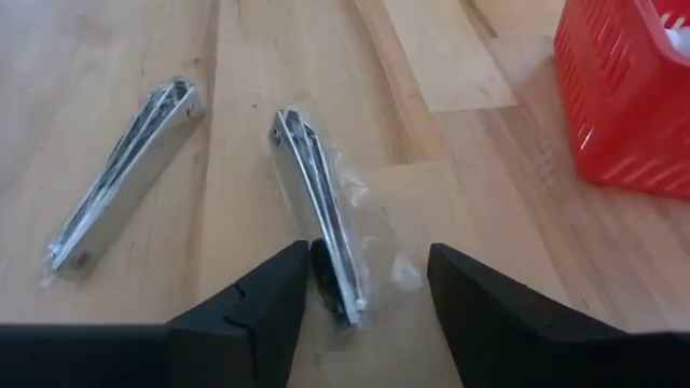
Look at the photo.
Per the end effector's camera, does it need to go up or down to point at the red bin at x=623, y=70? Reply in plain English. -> Up, in its own frame.
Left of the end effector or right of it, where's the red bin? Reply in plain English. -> Right, that's it.
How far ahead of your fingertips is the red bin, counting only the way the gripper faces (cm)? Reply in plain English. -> About 2.2cm, forward only.
